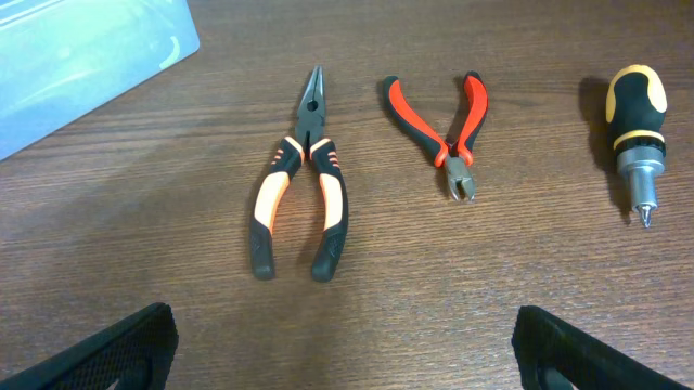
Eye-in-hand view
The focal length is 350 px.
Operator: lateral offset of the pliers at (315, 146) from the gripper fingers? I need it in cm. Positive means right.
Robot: -1.9
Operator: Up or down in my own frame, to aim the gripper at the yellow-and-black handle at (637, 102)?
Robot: up
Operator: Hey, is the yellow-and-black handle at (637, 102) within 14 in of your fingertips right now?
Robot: yes
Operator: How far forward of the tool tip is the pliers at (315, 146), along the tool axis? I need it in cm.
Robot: 14.3
